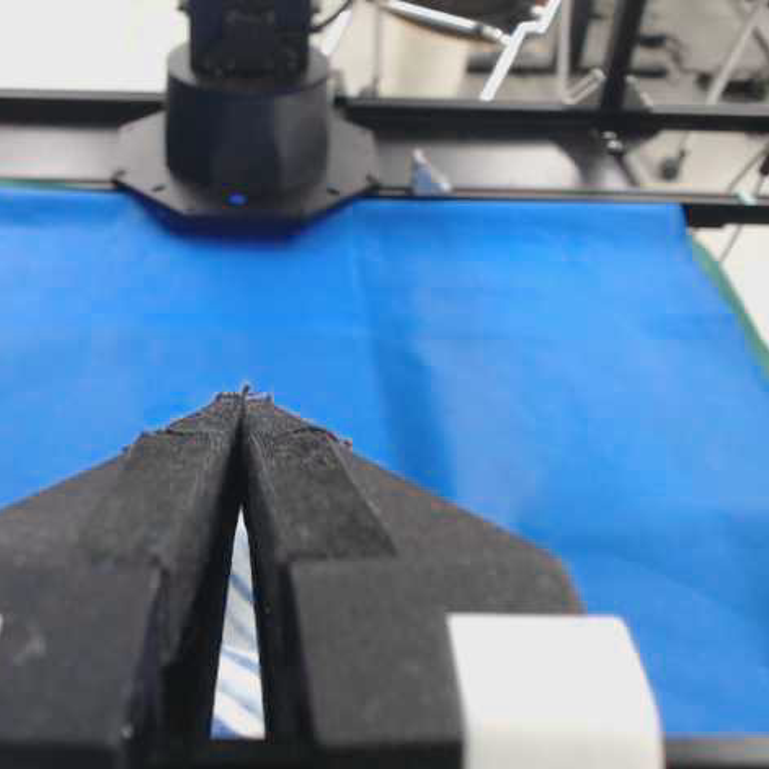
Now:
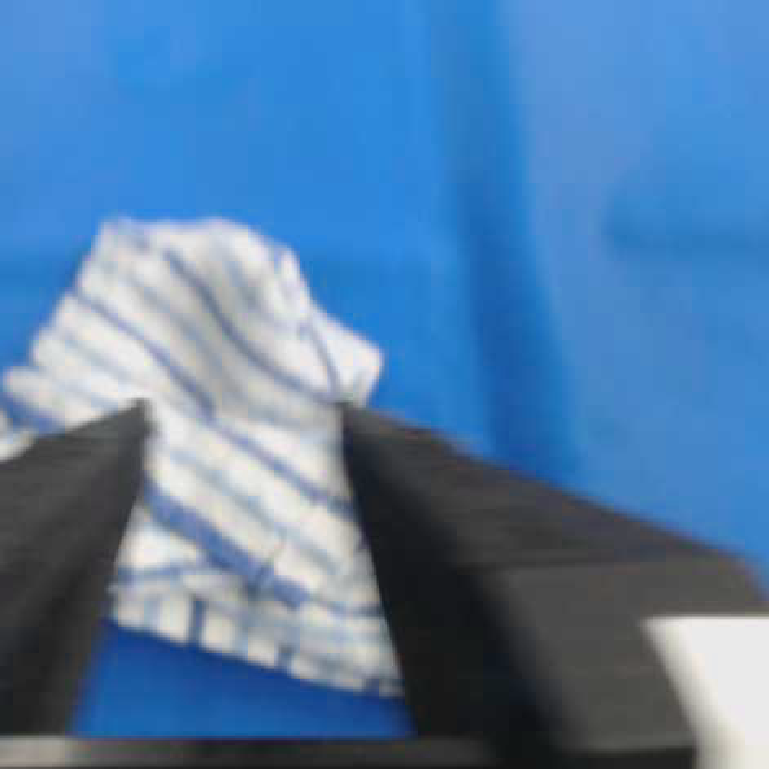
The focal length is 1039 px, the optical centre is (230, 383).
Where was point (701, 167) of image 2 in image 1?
[589, 493]
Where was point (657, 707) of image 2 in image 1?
on the gripper
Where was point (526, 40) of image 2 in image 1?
[454, 409]
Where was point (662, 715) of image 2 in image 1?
on the gripper
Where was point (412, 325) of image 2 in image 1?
hidden
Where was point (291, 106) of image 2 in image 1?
hidden
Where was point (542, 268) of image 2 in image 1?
hidden
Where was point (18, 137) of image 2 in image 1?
[78, 469]
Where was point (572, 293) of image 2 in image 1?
hidden
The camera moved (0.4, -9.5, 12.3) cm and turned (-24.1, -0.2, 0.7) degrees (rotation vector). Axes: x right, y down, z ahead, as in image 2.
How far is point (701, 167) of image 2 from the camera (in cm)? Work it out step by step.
Match in image 1: (589, 493)
Lens distortion: small
With the camera's turn undone = (589, 493) rotated by (24.1, 0.2, -0.7) degrees = (609, 39)
Parallax in y = 39 - 167 = -128 px
Pixels from centre = 39 - 383 = -344 px
Depth = (focal length * move down - pixels from centre * move ahead) / parallax = (1039 * (-9.5) - (-344) * 12.3) / (-128) = (-9870.5 - (-4231.2)) / (-128) = -5639.3 / (-128) = 44.1 cm
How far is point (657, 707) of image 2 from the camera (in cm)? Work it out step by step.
Match in image 1: it moves with the camera, so can't triangulate
Depth by eye ≈ 8.2 cm
